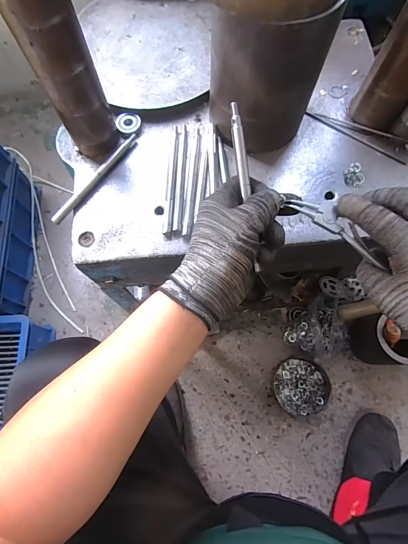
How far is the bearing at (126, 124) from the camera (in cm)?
47.4
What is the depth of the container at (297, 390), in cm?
76.7
